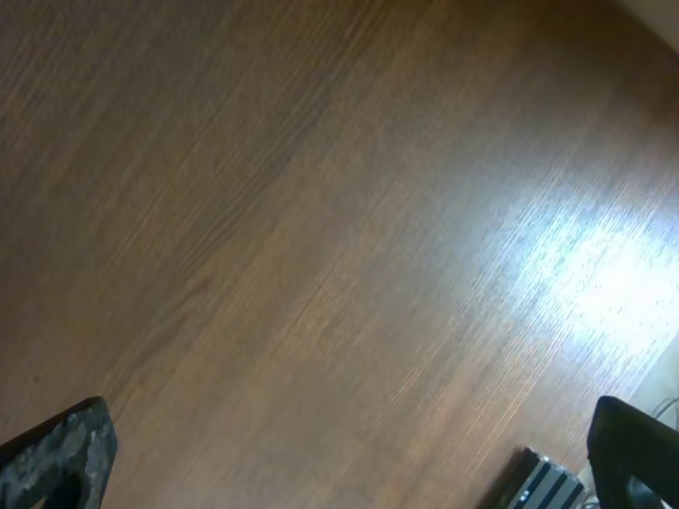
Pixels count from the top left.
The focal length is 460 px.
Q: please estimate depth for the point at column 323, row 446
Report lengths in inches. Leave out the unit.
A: 15.5
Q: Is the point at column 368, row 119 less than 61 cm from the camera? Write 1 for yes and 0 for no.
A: 1
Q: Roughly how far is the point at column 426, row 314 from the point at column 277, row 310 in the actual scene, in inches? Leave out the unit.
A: 4.9
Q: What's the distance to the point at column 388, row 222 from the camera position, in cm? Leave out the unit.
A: 37.6
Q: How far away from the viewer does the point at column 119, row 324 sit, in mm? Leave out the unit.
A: 365
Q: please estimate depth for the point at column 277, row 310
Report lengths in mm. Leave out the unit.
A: 375
